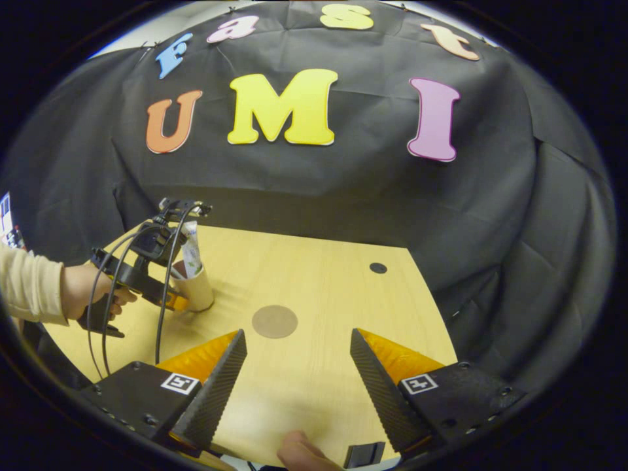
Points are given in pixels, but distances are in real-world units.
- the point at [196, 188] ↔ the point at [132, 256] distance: 36.1 cm.
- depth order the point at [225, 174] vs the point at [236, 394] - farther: The point at [225, 174].
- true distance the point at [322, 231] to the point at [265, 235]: 19.1 cm.
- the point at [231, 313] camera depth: 37.9 cm.
